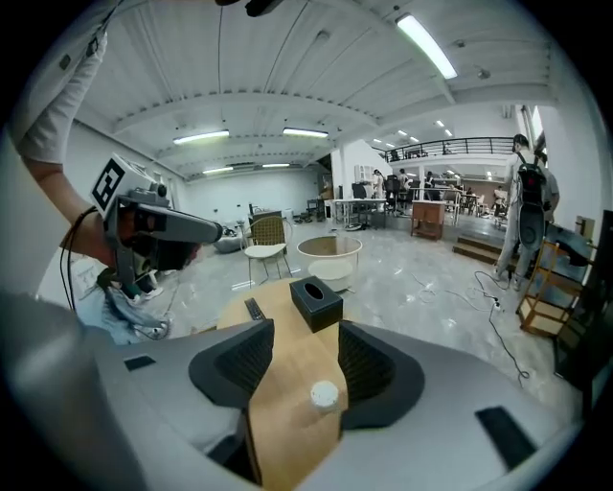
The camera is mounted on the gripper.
Operator: Tell me how far into the scene pixel column 351, row 153 sits, measured from the camera.
Robot: 15.2 ft
Operator: Tell me how far into the scene the tissue box @ column 316, row 301 sits, measured from the camera.
Robot: 1.5 ft
Operator: Tell me how far into the scene pixel column 192, row 131 sits, measured from the camera.
Robot: 7.2 ft
Operator: Tell me how far into the scene pixel column 404, row 213 sits, measured from the camera.
Robot: 12.3 ft
Operator: Tell me how far into the scene pixel column 351, row 179 sits, measured from the camera.
Robot: 15.6 ft
Operator: Tell me how far into the scene pixel column 321, row 204 sits, measured from the camera.
Robot: 18.9 ft
